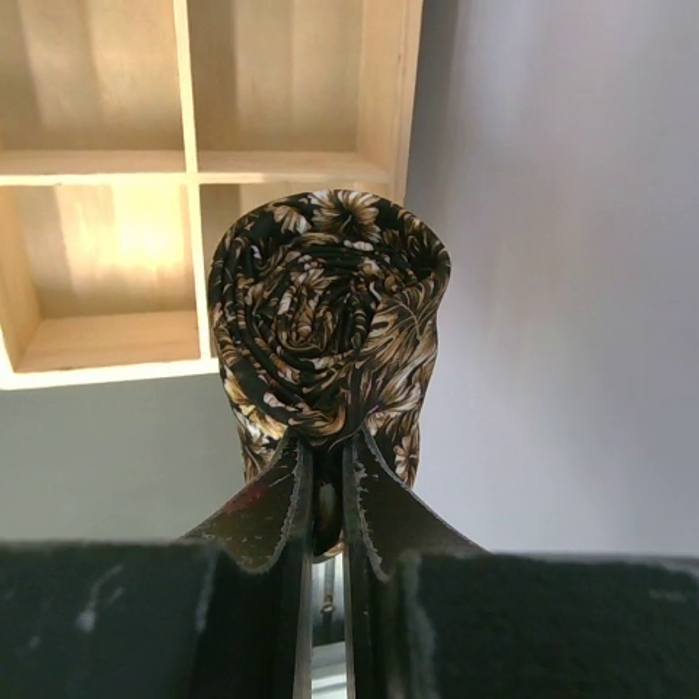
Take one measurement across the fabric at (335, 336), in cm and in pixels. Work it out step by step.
Real size ≈ 5.3 cm
Edges: (214, 333), (436, 339)
Size in pixels = √((436 - 214)² + (339 - 333)²) = 222 px
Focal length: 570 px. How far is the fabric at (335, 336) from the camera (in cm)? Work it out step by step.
Depth = focal length · real size / size in pixels = 570 · 5.3 / 222 = 13.6 cm
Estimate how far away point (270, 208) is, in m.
0.152
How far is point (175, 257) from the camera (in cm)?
26.1
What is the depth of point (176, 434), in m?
0.310
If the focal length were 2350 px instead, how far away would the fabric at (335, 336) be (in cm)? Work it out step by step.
Depth = focal length · real size / size in pixels = 2350 · 5.3 / 222 = 56.1 cm
